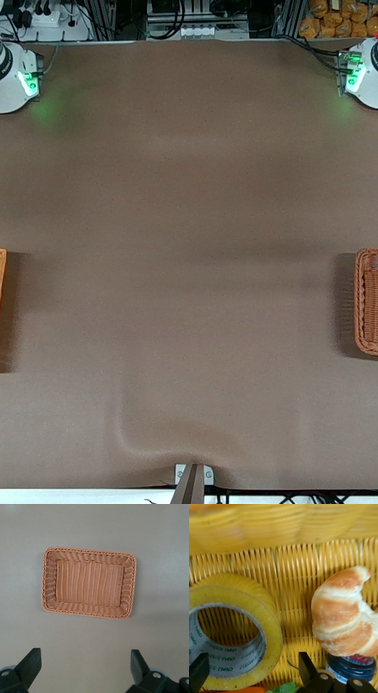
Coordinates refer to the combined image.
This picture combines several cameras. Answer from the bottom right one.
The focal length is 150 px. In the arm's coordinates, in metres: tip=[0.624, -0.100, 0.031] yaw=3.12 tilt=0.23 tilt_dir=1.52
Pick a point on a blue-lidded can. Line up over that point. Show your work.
Blue-lidded can: pixel (352, 665)
Going straight down, the gripper lands at: (254, 654)
Error right in the picture ≈ 0.103 m
Error up in the picture ≈ -0.010 m
Picture right, in the arm's axes = (cos(yaw), sin(yaw)) = (cos(3.12), sin(3.12)) = (-1.000, 0.022)
Picture up, in the arm's axes = (-sin(yaw), cos(yaw)) = (-0.022, -1.000)
Move = error right × picture right + error up × picture up = 0.103 × (-1.000, 0.022) + (-0.010) × (-0.022, -1.000) = (-0.103, 0.012) m
Target = tip + move = (0.624, -0.100) + (-0.103, 0.012) = (0.521, -0.088) m
Distance to move = √((-0.103)² + 0.012²) = 0.104 m
Lined up already (within 0.02 m)? 0.104 ≥ 0.02, so no
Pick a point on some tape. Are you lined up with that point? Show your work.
Tape: pixel (218, 630)
Going straight down, the gripper lands at: (254, 654)
Error right in the picture ≈ -0.046 m
Error up in the picture ≈ 0.013 m
Picture right, in the arm's axes = (cos(yaw), sin(yaw)) = (cos(3.12), sin(3.12)) = (-1.000, 0.022)
Picture up, in the arm's axes = (-sin(yaw), cos(yaw)) = (-0.022, -1.000)
Move = error right × picture right + error up × picture up = -0.046 × (-1.000, 0.022) + 0.013 × (-0.022, -1.000) = (0.046, -0.014) m
Target = tip + move = (0.624, -0.100) + (0.046, -0.014) = (0.670, -0.114) m
Distance to move = √(0.046² + (-0.014)²) = 0.048 m
Lined up (within 0.02 m)? 0.048 ≥ 0.02, so no
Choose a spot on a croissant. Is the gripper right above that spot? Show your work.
Croissant: pixel (346, 617)
Going straight down, the gripper lands at: (254, 654)
Error right in the picture ≈ 0.084 m
Error up in the picture ≈ 0.050 m
Picture right, in the arm's axes = (cos(yaw), sin(yaw)) = (cos(3.12), sin(3.12)) = (-1.000, 0.022)
Picture up, in the arm's axes = (-sin(yaw), cos(yaw)) = (-0.022, -1.000)
Move = error right × picture right + error up × picture up = 0.084 × (-1.000, 0.022) + 0.050 × (-0.022, -1.000) = (-0.085, -0.048) m
Target = tip + move = (0.624, -0.100) + (-0.085, -0.048) = (0.539, -0.148) m
Distance to move = √((-0.085)² + (-0.048)²) = 0.098 m
Lined up (within 0.02 m)? 0.098 ≥ 0.02, so no
